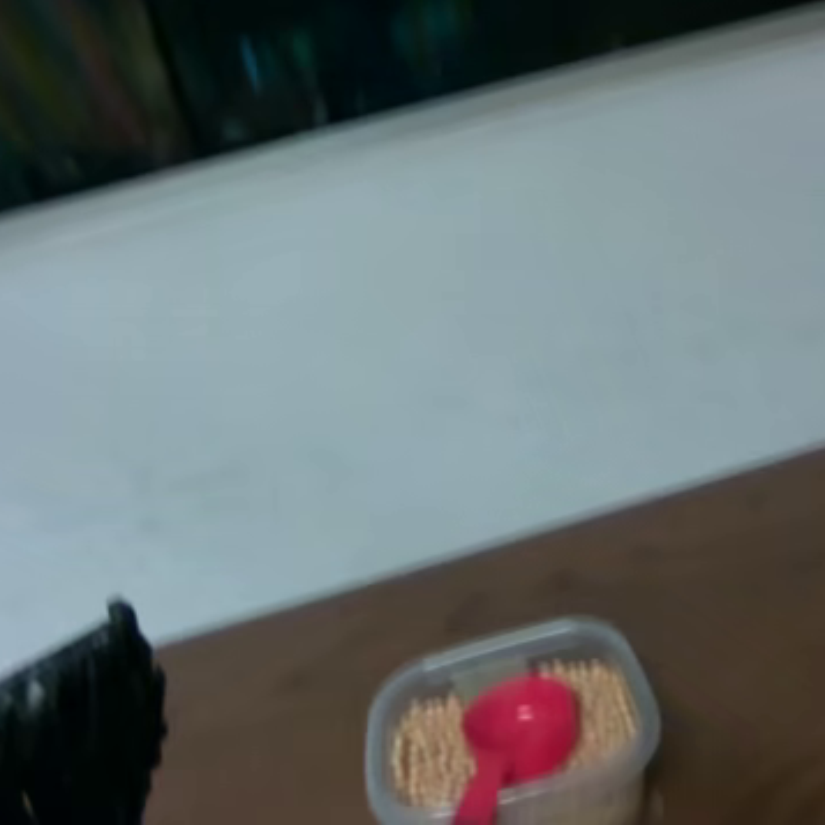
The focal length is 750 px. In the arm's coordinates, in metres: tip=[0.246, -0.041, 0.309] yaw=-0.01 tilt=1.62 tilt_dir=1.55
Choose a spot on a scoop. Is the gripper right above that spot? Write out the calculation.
Scoop: pixel (523, 712)
Where the gripper would land: below the picture
Error right in the picture ≈ -0.050 m
Error up in the picture ≈ 0.245 m
Picture right, in the arm's axes = (cos(yaw), sin(yaw)) = (cos(-0.01), sin(-0.01)) = (1.000, -0.010)
Picture up, in the arm's axes = (-sin(yaw), cos(yaw)) = (0.010, 1.000)
Move = error right · picture right + error up · picture up = -0.050 · (1.000, -0.010) + 0.245 · (0.010, 1.000) = (-0.048, 0.245) m
New position = tip + move = (0.246, -0.041) + (-0.048, 0.245) = (0.198, 0.204) m
Distance to move = √((-0.048)² + 0.245²) = 0.250 m
Lined up (within 0.02 m)? 0.250 ≥ 0.02, so no
